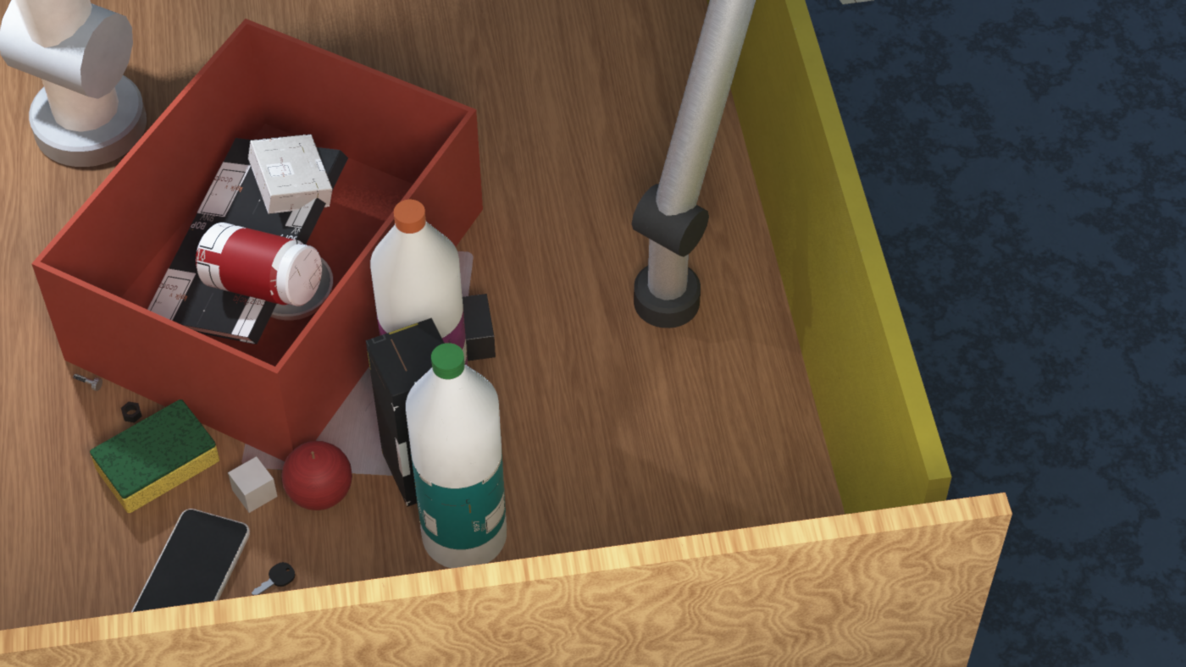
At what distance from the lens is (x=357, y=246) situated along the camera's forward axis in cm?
241.7

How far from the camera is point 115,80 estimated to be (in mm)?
2437

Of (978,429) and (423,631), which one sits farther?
(978,429)

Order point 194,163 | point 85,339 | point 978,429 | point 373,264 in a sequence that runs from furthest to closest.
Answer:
point 978,429, point 194,163, point 85,339, point 373,264

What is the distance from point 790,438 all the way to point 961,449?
1.107 meters

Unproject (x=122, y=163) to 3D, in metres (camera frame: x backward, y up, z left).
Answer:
(-2.271, 0.182, 0.503)

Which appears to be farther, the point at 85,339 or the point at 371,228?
the point at 371,228

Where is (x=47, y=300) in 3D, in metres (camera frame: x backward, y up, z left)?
(-2.236, 0.034, 0.574)

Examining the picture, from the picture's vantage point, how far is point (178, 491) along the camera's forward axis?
7.304ft

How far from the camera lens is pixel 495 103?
255.4 centimetres

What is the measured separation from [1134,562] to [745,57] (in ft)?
3.877

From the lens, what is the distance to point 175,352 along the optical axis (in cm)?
218.1

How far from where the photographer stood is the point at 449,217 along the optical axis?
2367mm

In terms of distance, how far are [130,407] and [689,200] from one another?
0.641 meters

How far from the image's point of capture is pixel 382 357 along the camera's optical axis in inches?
81.81

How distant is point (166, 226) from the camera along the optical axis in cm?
240.6

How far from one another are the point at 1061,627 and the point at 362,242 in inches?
51.08
